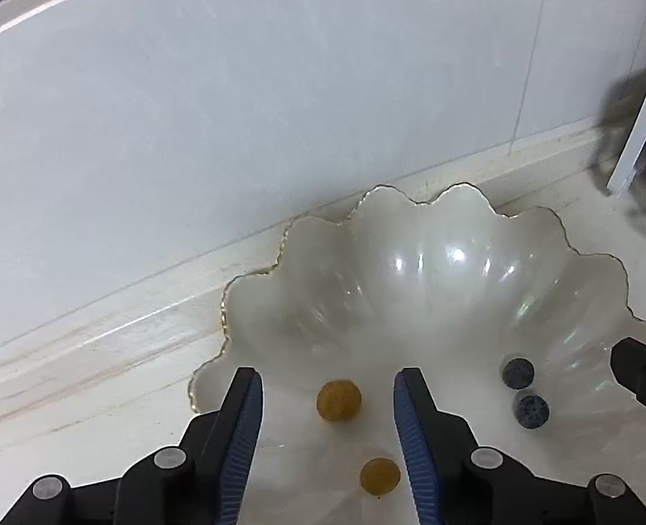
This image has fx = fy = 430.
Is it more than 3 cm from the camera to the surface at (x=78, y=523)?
Yes.
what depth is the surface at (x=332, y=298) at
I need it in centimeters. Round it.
29 cm from the camera.
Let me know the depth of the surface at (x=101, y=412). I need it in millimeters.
The surface at (x=101, y=412) sits about 272 mm away.
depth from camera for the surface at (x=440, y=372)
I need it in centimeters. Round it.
27 cm from the camera.
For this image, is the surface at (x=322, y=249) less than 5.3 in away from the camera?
No.
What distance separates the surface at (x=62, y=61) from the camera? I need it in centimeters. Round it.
It's roughly 15 cm from the lens.
